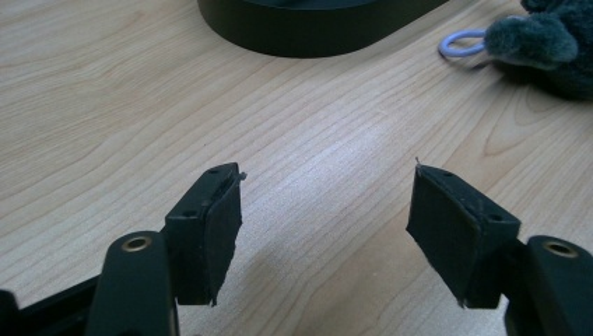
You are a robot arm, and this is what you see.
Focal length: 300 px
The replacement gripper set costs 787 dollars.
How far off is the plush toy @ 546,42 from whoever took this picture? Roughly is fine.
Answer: Its depth is about 0.14 meters.
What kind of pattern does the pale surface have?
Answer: It has a wood grain pattern of fine, curving lines.
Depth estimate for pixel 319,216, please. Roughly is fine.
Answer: Approximately 0.13 meters.
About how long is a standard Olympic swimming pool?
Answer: An Olympic swimming pool is 50 meters long.
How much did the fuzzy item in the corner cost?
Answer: Can't tell from the photo.
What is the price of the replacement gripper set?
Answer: The replacement gripper set costs 787 dollars.
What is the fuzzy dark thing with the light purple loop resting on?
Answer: It is resting on the table.
